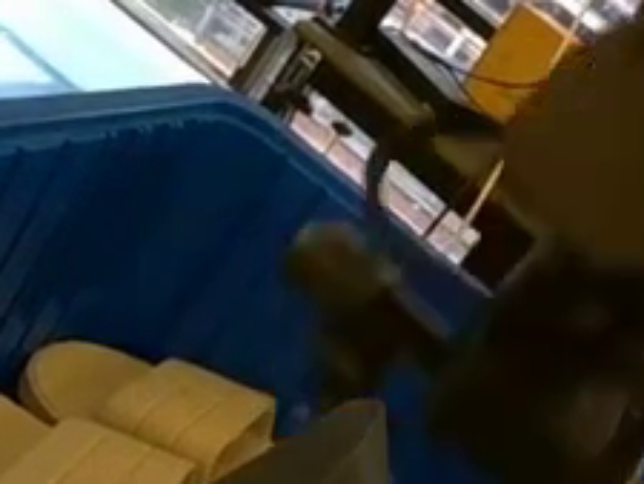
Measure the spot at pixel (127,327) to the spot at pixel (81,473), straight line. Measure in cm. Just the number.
15.6
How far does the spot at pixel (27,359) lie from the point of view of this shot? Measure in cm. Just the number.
57.8
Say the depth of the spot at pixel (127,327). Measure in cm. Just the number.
63.2
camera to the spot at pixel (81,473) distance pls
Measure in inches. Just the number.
19.2
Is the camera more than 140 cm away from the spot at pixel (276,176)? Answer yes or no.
No.
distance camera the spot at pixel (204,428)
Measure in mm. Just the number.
561
